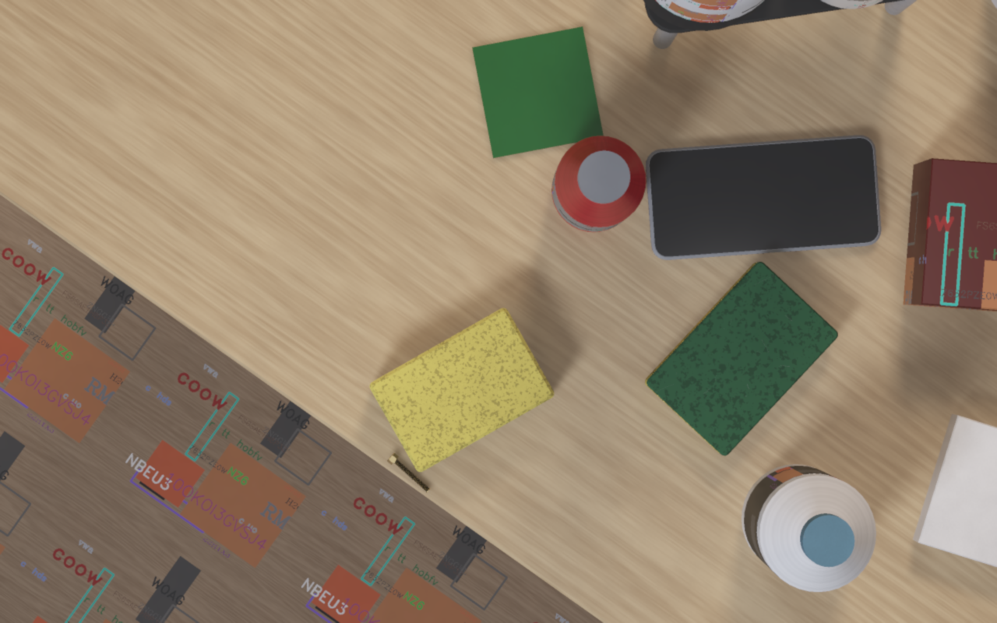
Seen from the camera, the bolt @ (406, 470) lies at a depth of 149 centimetres.
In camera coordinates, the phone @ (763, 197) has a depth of 148 centimetres.
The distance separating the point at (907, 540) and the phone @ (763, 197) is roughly 24 centimetres.
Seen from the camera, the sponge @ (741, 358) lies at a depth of 147 centimetres.
